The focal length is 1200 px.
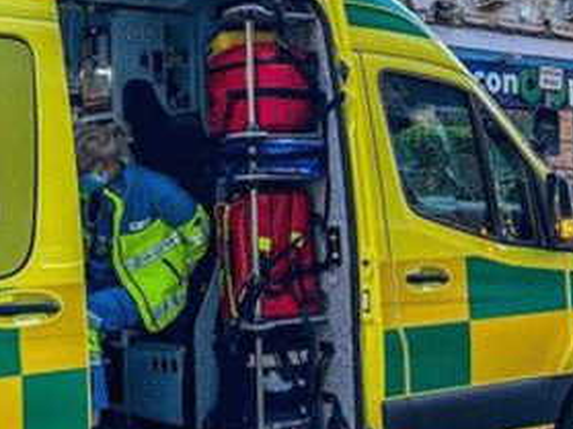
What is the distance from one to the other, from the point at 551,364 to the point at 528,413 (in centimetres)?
24

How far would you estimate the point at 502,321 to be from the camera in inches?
193

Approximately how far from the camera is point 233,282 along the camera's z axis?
15.5ft

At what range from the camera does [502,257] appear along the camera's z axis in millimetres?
4937

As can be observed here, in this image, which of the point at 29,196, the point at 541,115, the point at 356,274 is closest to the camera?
the point at 29,196

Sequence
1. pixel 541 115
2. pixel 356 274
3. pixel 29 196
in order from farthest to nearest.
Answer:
pixel 541 115, pixel 356 274, pixel 29 196

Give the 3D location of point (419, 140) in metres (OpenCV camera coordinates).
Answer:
(0.53, -0.29, 4.81)

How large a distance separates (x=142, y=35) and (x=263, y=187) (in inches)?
44.1

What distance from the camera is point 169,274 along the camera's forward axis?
476cm

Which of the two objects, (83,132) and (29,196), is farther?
(83,132)

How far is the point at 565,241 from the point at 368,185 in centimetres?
118

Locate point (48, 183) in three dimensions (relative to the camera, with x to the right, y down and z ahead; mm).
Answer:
(-718, -93, 3599)

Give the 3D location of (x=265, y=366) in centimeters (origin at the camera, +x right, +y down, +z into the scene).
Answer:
(-8, 59, 467)

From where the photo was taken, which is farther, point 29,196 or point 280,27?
point 280,27

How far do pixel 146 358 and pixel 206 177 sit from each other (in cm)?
81

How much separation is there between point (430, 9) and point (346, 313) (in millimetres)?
18575

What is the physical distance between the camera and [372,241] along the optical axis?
448cm

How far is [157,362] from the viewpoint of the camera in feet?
16.5

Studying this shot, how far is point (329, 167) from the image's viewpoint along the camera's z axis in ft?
15.2

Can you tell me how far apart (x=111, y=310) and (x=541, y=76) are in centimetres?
1950

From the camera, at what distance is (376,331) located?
4460mm

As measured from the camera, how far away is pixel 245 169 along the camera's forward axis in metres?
4.57

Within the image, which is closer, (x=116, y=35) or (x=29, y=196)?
(x=29, y=196)
